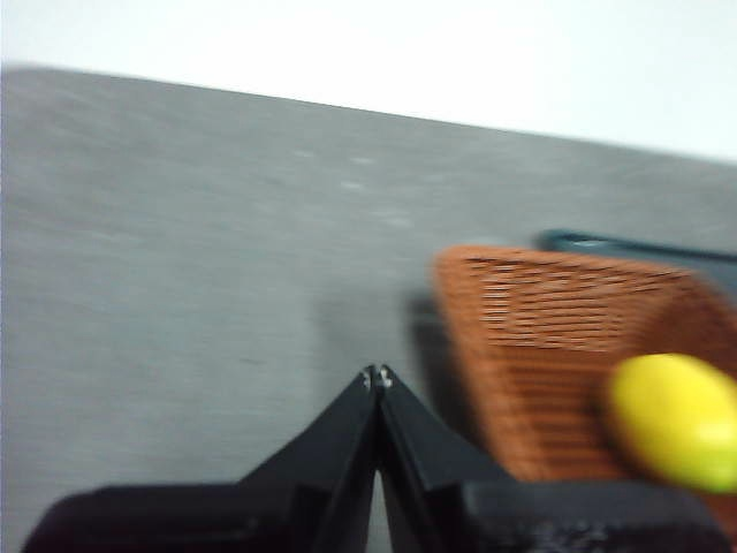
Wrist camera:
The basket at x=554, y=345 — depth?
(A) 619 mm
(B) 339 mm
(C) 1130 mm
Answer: (B)
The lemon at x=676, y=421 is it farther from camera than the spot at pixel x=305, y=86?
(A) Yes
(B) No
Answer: (B)
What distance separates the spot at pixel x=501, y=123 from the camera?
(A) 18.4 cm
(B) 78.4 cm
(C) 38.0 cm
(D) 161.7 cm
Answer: (B)
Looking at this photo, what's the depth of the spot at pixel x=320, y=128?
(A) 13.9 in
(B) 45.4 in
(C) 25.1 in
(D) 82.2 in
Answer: (C)
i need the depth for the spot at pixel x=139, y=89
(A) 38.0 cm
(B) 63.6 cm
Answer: (B)
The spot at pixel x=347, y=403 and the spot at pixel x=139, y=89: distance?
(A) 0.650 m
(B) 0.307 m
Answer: (A)
